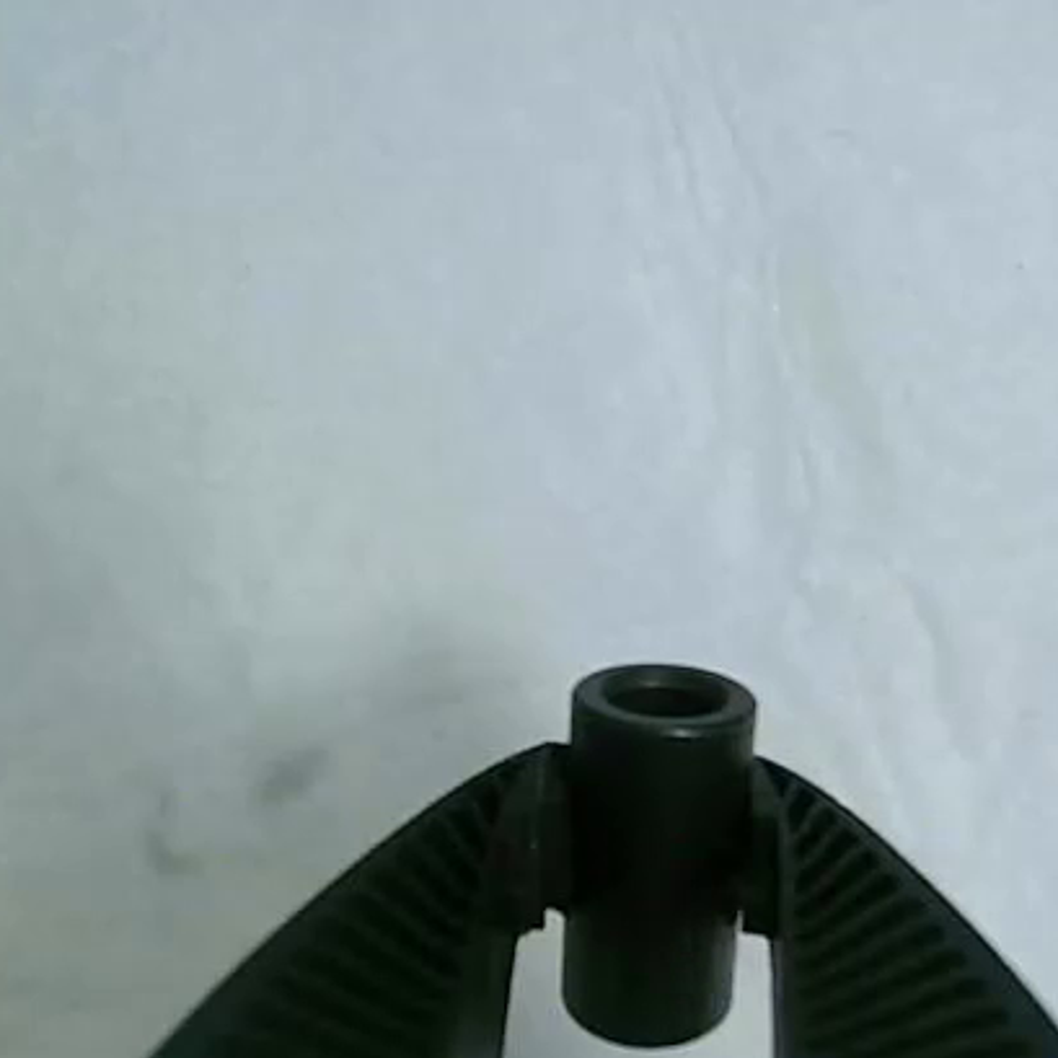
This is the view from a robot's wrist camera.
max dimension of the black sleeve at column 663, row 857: 4.3 cm
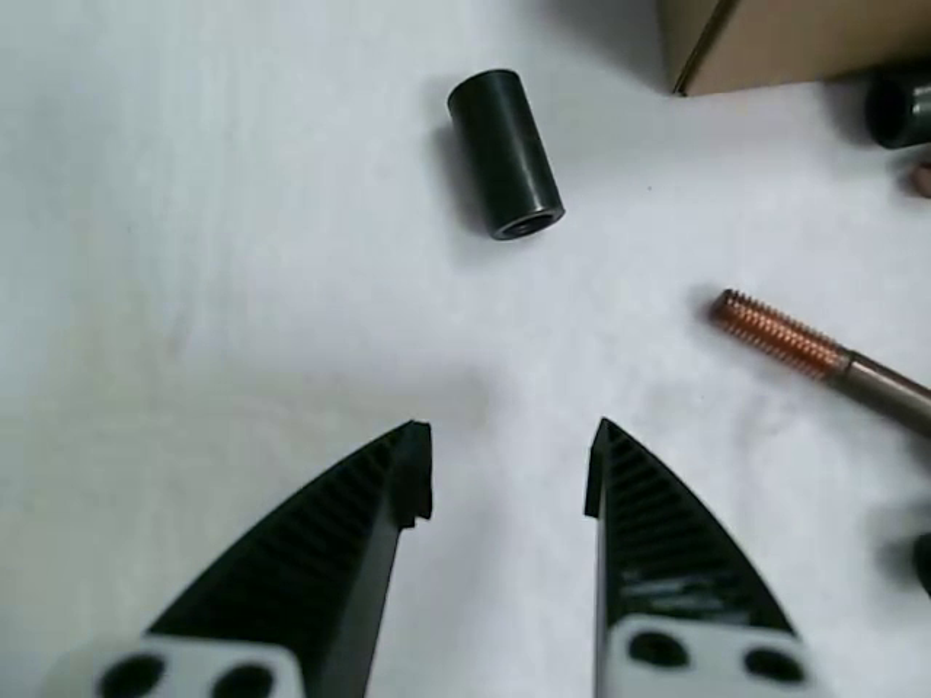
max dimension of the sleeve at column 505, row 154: 3.9 cm
